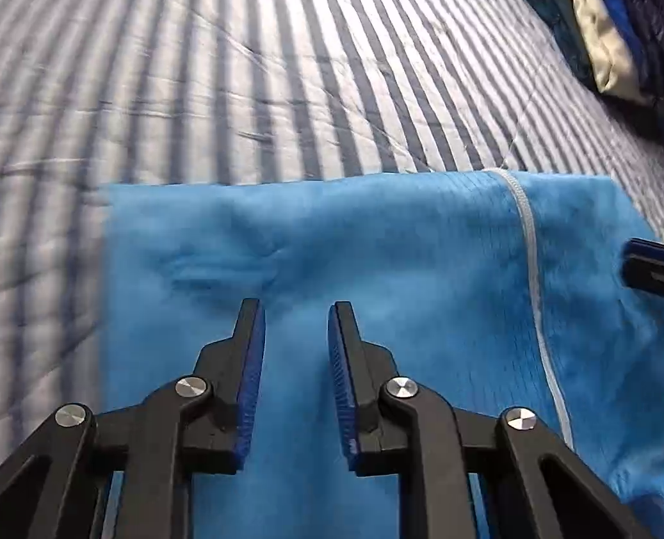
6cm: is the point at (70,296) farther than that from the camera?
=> Yes
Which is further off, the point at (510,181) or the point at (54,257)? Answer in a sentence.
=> That would be the point at (510,181).
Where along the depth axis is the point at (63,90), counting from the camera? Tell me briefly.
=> 16.5cm or so.
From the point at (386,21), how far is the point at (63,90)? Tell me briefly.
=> Around 24.6cm, point to point.
